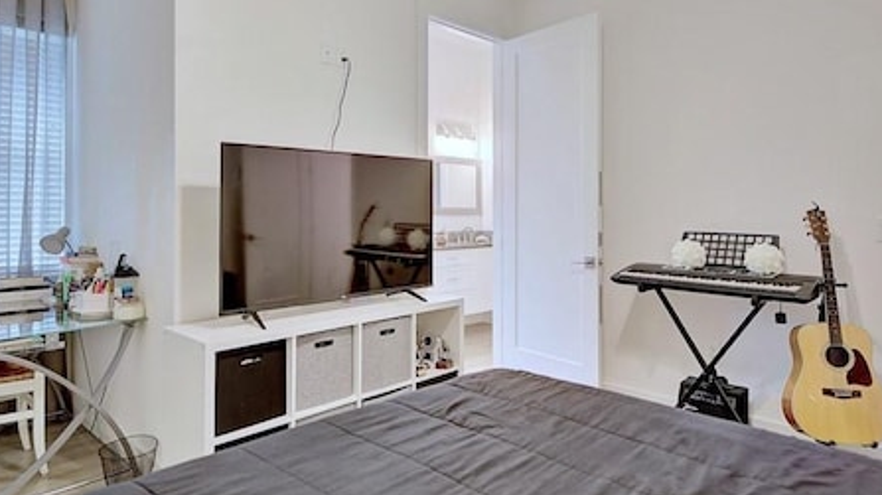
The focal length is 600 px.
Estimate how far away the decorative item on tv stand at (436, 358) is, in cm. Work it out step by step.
Endpoints: (436, 335), (436, 375)
Physical size ≈ 22.1 cm
Size in the image = 375 - 335 = 40 px
Distance from the camera = focal length × physical size / size in the image = 600 × 22.1 / 40 = 331.5 cm
